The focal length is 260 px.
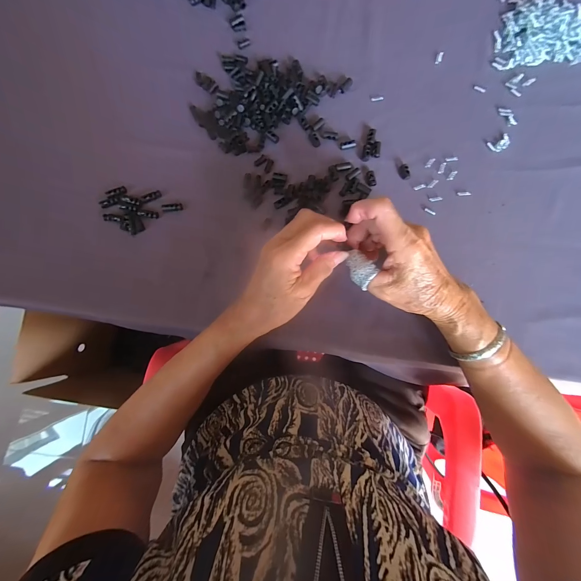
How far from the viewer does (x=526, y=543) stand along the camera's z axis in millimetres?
234

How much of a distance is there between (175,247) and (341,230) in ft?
0.695

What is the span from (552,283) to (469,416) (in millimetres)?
193

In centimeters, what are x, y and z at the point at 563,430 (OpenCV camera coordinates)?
(25.6, 13.1, 24.8)

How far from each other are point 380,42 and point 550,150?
25.8cm

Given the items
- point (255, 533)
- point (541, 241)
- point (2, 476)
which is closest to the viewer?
point (255, 533)

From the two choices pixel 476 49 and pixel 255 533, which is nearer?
pixel 255 533

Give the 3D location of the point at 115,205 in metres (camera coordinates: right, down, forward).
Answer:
(-0.229, -0.112, 0.347)

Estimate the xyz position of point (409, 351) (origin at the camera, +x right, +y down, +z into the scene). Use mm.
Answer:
(152, 78, 338)

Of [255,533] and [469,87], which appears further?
[469,87]

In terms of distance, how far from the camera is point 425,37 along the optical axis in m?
0.350

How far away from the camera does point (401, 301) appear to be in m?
0.254

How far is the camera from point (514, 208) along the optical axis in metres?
0.325

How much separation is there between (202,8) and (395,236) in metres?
0.426

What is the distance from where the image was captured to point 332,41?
1.181 ft

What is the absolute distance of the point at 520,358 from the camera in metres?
0.255

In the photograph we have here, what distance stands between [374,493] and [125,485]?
9.26 inches

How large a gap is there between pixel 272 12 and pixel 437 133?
27.9cm

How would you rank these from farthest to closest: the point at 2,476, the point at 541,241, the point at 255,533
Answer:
the point at 2,476
the point at 541,241
the point at 255,533

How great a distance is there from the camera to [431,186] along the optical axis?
1.093 ft

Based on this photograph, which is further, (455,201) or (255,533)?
(455,201)

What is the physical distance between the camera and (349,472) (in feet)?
0.856

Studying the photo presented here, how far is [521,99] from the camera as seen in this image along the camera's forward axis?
336 millimetres
